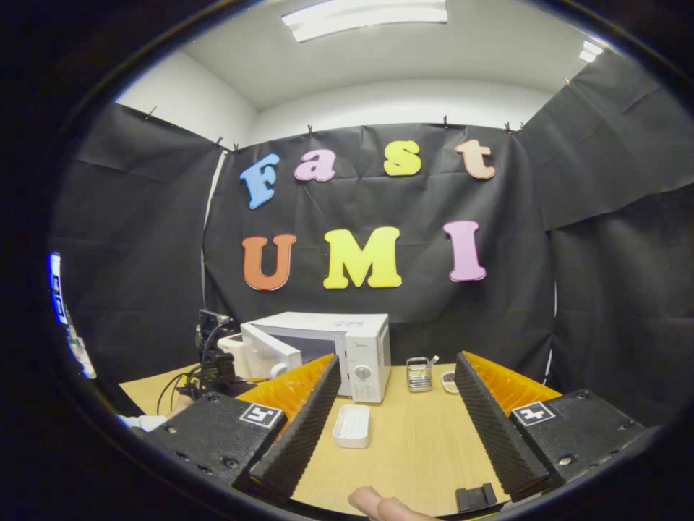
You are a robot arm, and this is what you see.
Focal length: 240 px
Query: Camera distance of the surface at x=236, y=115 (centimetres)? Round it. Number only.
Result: 139
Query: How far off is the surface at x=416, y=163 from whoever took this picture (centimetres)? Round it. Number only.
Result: 107
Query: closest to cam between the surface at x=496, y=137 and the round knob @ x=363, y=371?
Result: round knob @ x=363, y=371
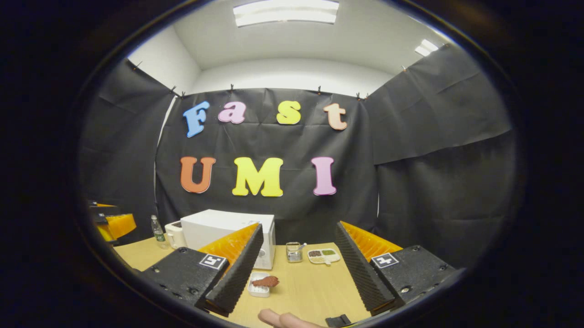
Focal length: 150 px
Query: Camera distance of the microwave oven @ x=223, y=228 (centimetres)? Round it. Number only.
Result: 51
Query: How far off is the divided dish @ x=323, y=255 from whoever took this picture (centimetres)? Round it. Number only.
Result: 64
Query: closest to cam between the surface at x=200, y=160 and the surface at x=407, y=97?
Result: surface at x=407, y=97
